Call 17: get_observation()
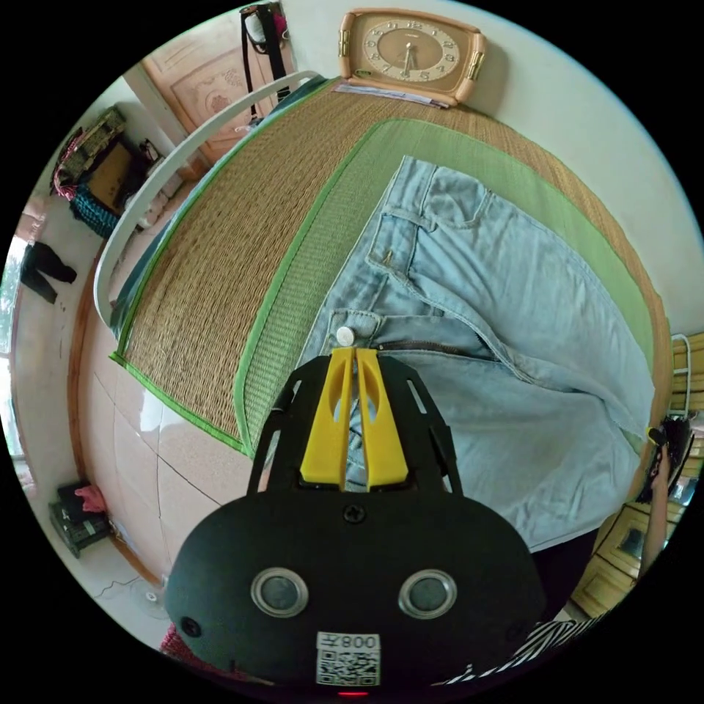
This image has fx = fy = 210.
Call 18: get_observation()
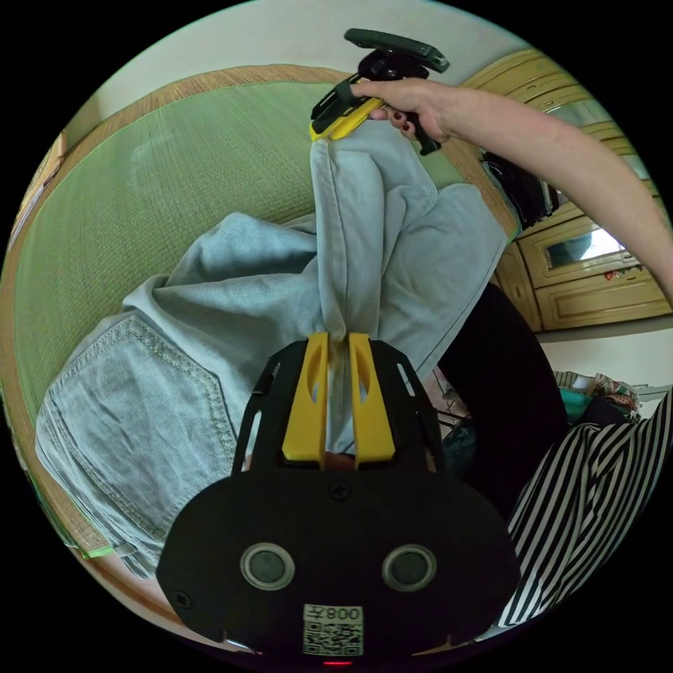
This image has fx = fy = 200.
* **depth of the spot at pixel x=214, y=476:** 0.173 meters
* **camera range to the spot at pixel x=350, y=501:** 0.045 meters
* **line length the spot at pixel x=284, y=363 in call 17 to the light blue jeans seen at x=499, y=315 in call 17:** 0.304 meters
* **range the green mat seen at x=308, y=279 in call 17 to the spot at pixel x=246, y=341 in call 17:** 0.122 meters
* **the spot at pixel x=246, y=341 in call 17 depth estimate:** 0.262 meters
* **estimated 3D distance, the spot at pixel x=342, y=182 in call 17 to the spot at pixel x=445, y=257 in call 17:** 0.227 meters
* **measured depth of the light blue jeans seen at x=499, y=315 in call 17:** 0.246 meters
